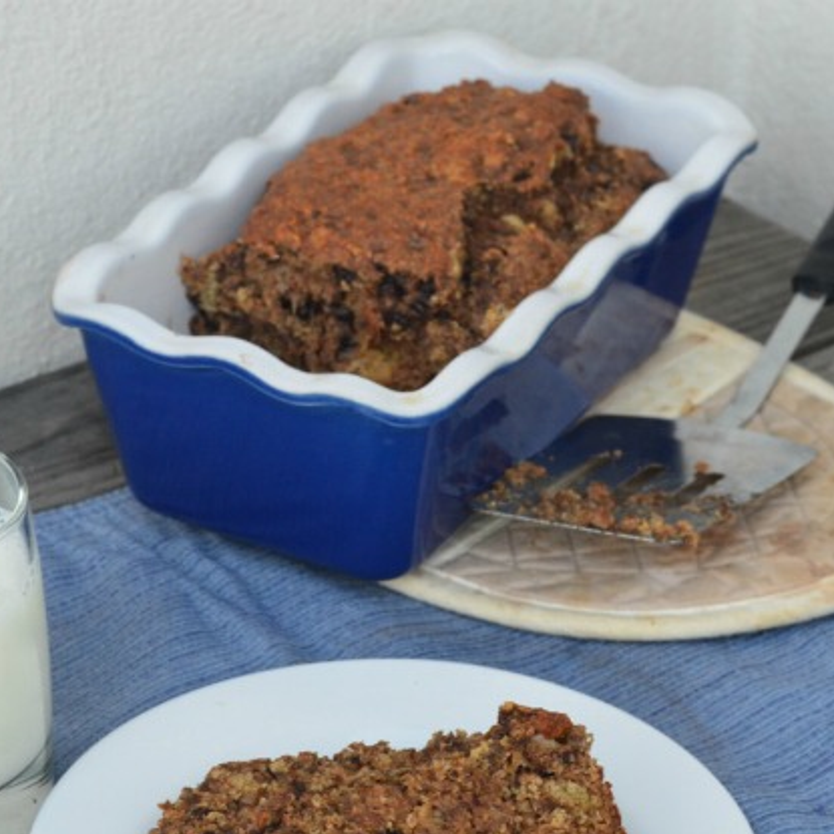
The breadth of the blue ceramic baking dish at (356,427) is about 5.2 inches.
The z-distance from the camera to the blue ceramic baking dish at (356,427) is 34.6 inches.
